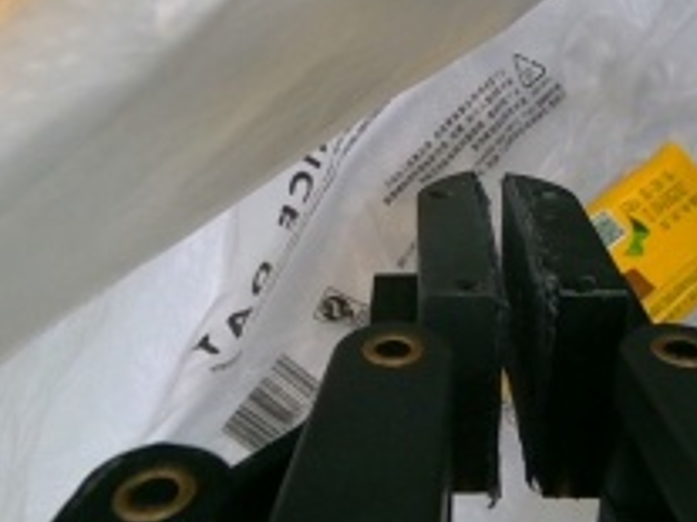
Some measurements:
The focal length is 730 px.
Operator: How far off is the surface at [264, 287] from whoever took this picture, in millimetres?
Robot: 294 mm
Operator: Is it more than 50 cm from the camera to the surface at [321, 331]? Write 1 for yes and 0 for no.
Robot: 0
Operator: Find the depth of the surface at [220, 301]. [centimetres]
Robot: 29.3 cm
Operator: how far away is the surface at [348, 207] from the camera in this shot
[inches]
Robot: 12.0 in
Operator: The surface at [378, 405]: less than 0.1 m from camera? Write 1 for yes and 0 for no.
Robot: 1
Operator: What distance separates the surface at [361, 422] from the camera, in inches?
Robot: 2.4 in
